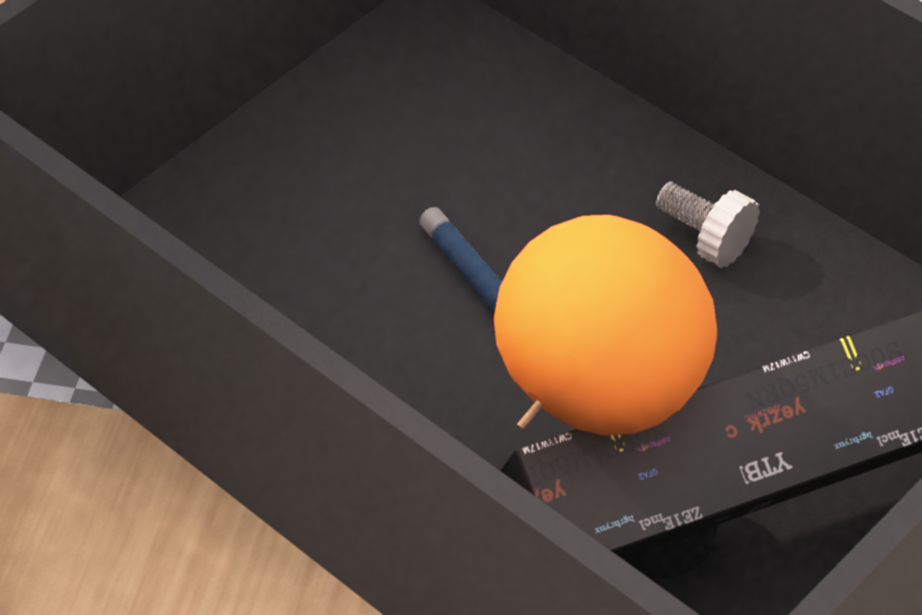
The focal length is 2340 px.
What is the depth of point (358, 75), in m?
0.982
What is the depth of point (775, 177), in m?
0.935
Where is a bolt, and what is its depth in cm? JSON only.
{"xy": [714, 221], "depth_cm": 88.7}
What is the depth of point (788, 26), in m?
0.874
